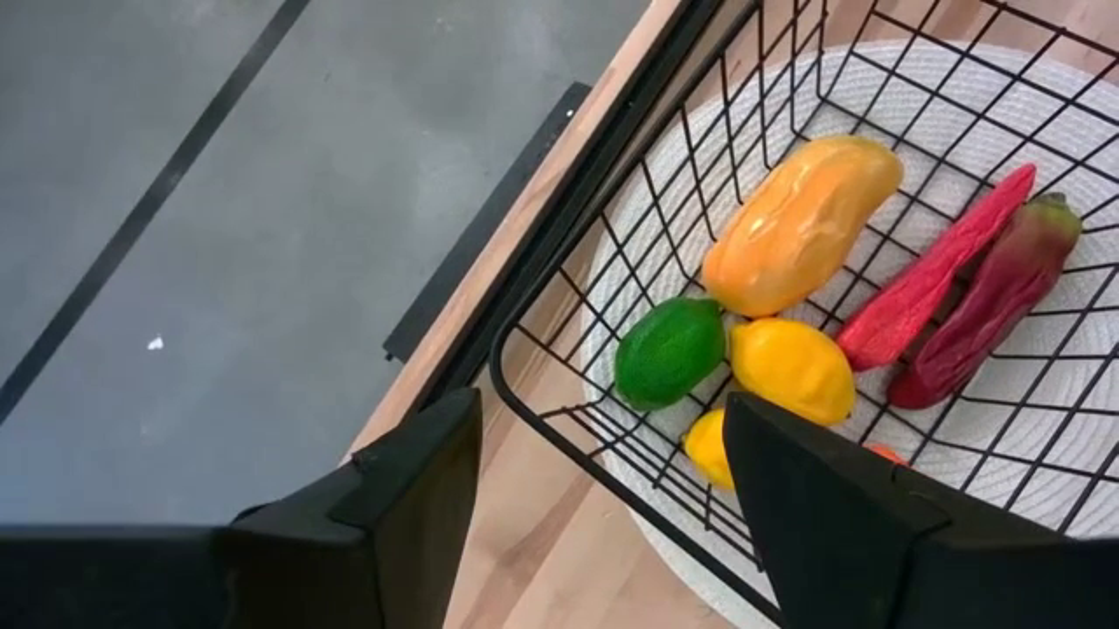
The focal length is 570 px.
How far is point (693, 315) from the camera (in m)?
0.296
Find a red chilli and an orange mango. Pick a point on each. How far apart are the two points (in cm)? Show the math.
Red chilli: pixel (936, 282), depth ≈ 29.6 cm
Orange mango: pixel (803, 224), depth ≈ 28.4 cm
Offset across the image ≈ 8.1 cm
Depth offset = 29.6 - 28.4 = 1.2 cm
Straight-line distance = sqrt(offset across the image^2 + depth offset^2) = sqrt(8.1^2 + 1.2^2) = 8.2 cm
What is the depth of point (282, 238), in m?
1.409
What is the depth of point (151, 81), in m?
1.598
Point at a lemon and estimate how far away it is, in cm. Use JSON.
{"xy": [791, 369], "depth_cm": 28.2}
